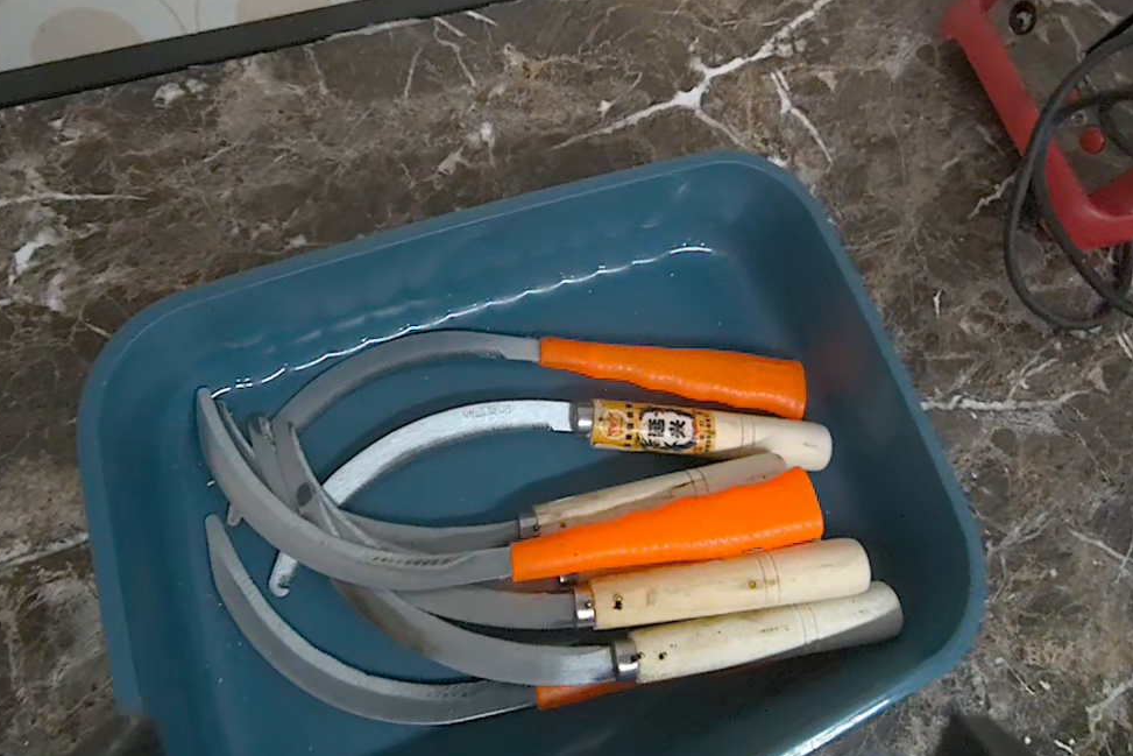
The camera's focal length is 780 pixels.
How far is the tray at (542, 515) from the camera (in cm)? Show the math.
Real size ≈ 34.9 cm
Edges: (128, 710), (893, 351)
Size in pixels = √((893 − 128)² + (710 − 351)²) = 845 px
Distance from the camera = focal length × real size ÷ size in pixels = 780 × 34.9 ÷ 845 = 32.2 cm
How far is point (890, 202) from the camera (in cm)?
50.2
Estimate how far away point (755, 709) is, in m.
0.35
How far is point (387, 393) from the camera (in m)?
0.39
